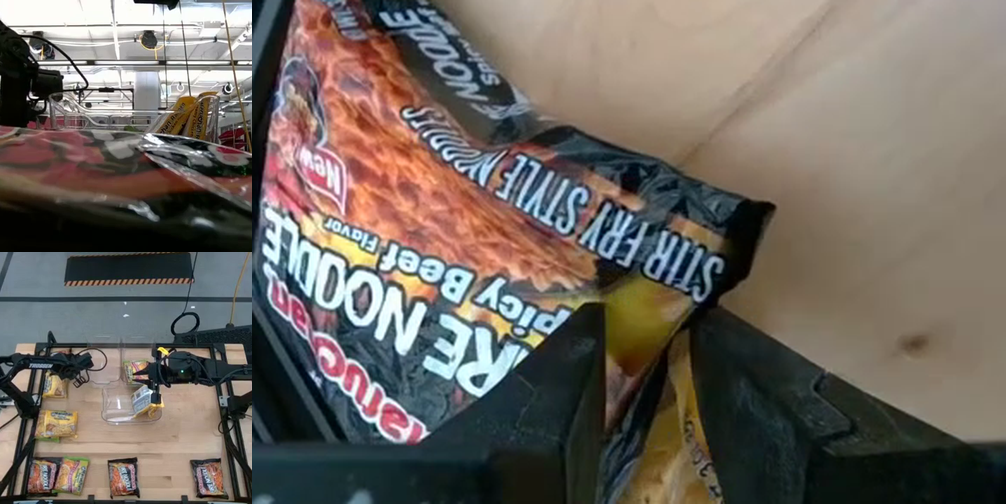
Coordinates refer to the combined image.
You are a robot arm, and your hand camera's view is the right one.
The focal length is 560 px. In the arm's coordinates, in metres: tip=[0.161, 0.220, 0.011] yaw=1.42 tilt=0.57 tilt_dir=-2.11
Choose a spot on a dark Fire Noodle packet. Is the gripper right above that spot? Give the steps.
Dark Fire Noodle packet: at (445, 181)
Going straight down, the gripper lands at: (655, 335)
Offset right in the image ≈ -0.047 m
Offset up in the image ≈ 0.029 m
Image right, in the arm's axes = (cos(yaw), sin(yaw)) = (cos(1.42), sin(1.42)) = (0.150, 0.989)
Image up, in the arm's axes = (-sin(yaw), cos(yaw)) = (-0.989, 0.150)
Move = offset right × image right + offset up × image up = -0.047 × (0.150, 0.989) + 0.029 × (-0.989, 0.150) = (-0.036, -0.042) m
Goal = tip + move = (0.161, 0.220) + (-0.036, -0.042) = (0.125, 0.178) m
Distance to move = √((-0.036)² + (-0.042)²) = 0.055 m
Lined up (within 0.02 m)? 0.055 ≥ 0.02, so no
